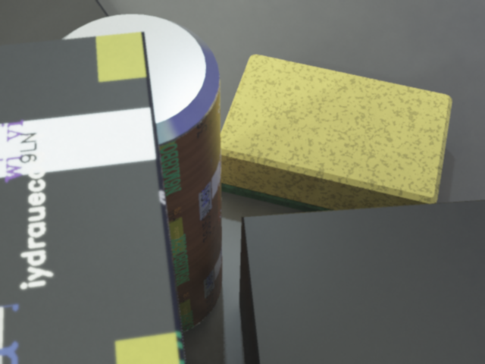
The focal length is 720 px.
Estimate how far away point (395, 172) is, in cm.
31.4
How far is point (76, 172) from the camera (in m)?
0.130
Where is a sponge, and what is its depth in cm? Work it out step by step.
Location: (331, 139)
Endpoints: (226, 121), (442, 167)
Size in the image = √((442 − 226)² + (167 − 121)²) = 221 px
Real size ≈ 9.8 cm
Depth = focal length × real size / size in the image = 720 × 9.8 / 221 = 31.9 cm
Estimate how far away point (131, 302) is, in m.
0.115
